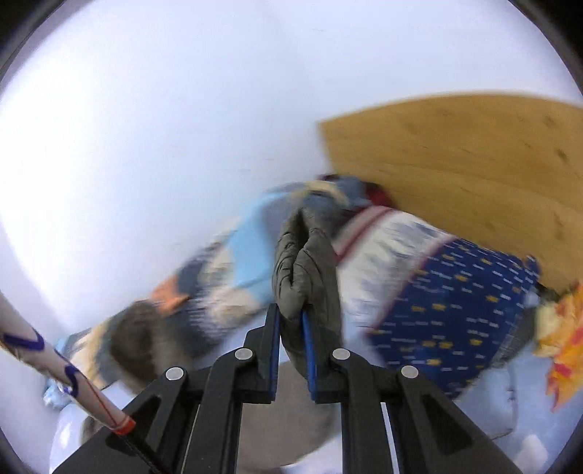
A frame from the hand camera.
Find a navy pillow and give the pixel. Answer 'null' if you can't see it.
(456, 310)
